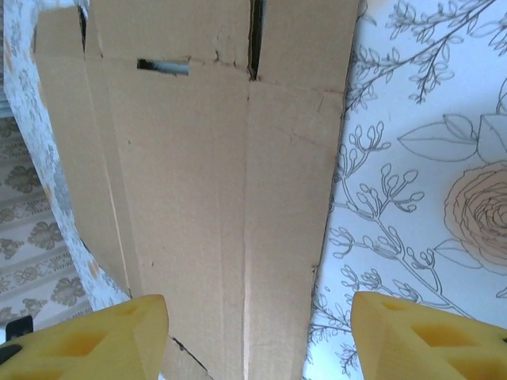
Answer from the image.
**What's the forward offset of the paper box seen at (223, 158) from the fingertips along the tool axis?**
~11.4 cm

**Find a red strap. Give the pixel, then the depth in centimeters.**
no red strap visible

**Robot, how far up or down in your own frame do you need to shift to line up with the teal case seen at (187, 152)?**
not in view

